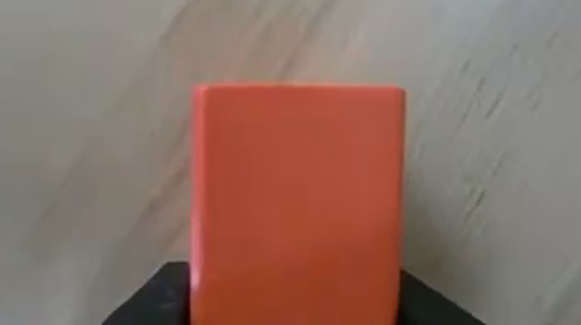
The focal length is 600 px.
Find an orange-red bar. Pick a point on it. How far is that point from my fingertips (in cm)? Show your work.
Where the fingertips would meet: pixel (280, 295), depth ≈ 11.0 cm
Orange-red bar: pixel (300, 144), depth ≈ 8.1 cm
Forward = object depth − fingertip depth = 8.1 − 11.0 = -2.9 cm
Right of the fingertips ≈ 0.0 cm
Down from the fingertips ≈ -2.5 cm
Straight-line distance = √(forward² + right² + down²) = √((-2.9)² + 0.0² + (-2.5)²) = 3.8 cm
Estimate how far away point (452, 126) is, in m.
0.11
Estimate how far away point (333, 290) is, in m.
0.08
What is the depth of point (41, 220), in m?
0.11
